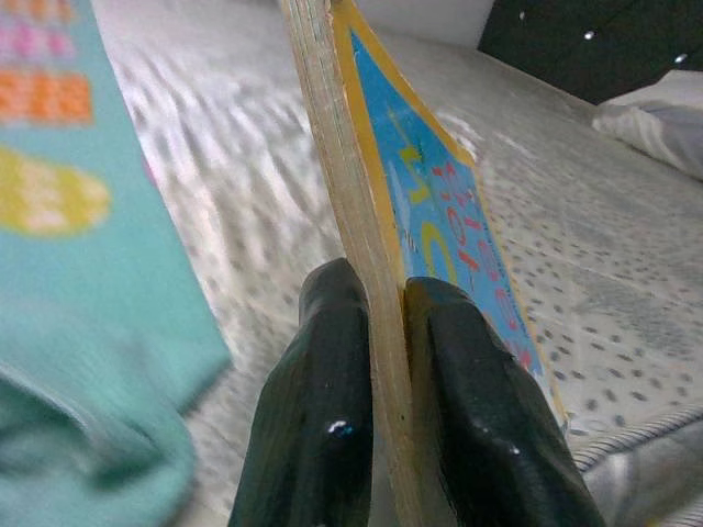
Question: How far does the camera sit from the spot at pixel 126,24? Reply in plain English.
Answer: The z-distance from the camera to the spot at pixel 126,24 is 0.656 m.

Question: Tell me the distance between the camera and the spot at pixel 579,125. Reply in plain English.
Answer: The spot at pixel 579,125 lies at roughly 0.963 m from the camera.

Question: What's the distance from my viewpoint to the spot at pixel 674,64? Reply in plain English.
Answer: In camera coordinates, the spot at pixel 674,64 has a depth of 1.132 m.

